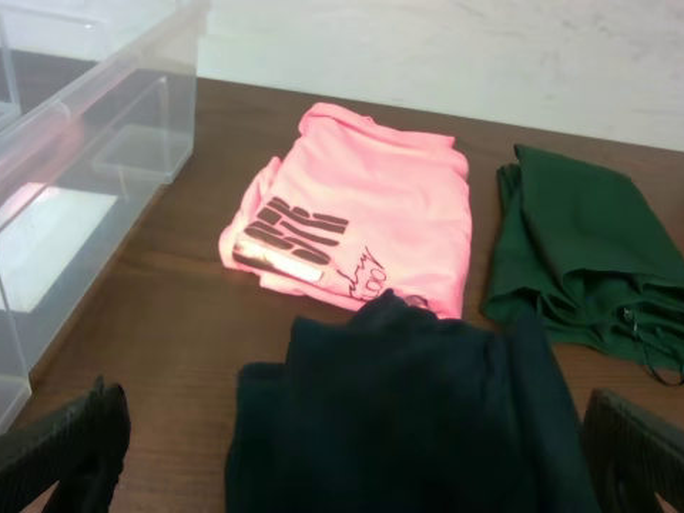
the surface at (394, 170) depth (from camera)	43.0 centimeters
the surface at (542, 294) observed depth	30.2 centimeters
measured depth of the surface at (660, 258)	35.9 centimeters
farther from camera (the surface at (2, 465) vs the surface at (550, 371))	The surface at (550, 371)
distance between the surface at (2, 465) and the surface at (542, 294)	29.8 centimeters
